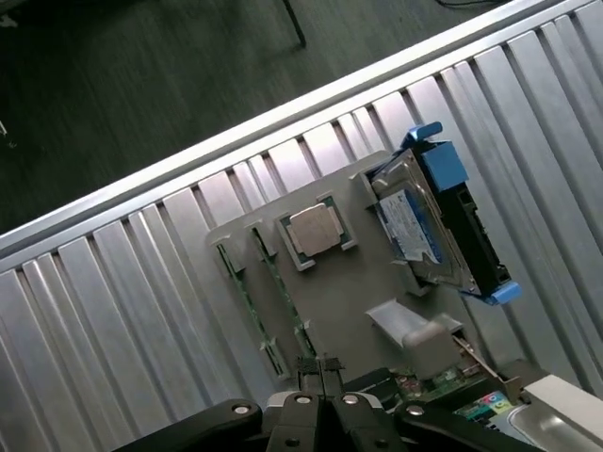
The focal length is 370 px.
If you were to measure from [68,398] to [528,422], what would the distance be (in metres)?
0.429

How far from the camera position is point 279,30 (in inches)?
49.19

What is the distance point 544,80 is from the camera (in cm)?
39.1

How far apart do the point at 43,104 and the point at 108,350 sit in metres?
1.202

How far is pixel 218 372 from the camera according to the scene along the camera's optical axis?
37.2 centimetres

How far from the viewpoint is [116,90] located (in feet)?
4.016

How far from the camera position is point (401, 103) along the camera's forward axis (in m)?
0.386

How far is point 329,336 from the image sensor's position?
1.212ft

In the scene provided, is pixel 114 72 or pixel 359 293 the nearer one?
pixel 359 293

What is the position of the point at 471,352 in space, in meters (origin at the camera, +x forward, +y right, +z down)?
(0.300, 0.139, 0.100)

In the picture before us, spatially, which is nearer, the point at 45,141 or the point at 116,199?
the point at 116,199

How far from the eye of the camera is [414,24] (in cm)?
126.5

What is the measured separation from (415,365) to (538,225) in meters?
0.245

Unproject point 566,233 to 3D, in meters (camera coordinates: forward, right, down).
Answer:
(0.384, 0.278, 0.003)

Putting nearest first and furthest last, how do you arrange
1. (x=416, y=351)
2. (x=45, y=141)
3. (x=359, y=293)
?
(x=416, y=351) → (x=359, y=293) → (x=45, y=141)

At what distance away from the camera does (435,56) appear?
391mm

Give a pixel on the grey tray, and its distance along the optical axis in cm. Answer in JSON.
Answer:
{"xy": [378, 283], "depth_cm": 37.3}

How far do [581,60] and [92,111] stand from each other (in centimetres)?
130.6
